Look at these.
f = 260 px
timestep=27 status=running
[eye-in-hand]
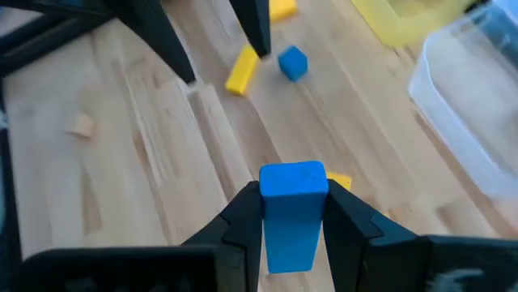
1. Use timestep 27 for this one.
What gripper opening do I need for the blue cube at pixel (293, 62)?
around 3.9 cm
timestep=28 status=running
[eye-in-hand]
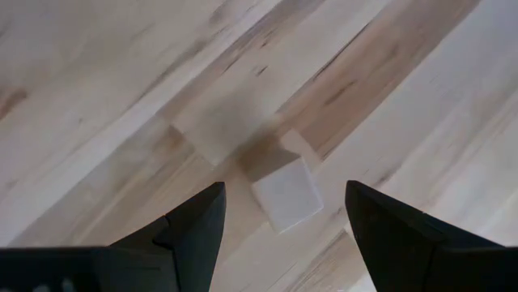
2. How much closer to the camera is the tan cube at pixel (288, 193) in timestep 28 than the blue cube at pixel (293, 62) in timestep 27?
22.8 cm
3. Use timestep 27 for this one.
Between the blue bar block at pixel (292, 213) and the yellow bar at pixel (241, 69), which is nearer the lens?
the blue bar block
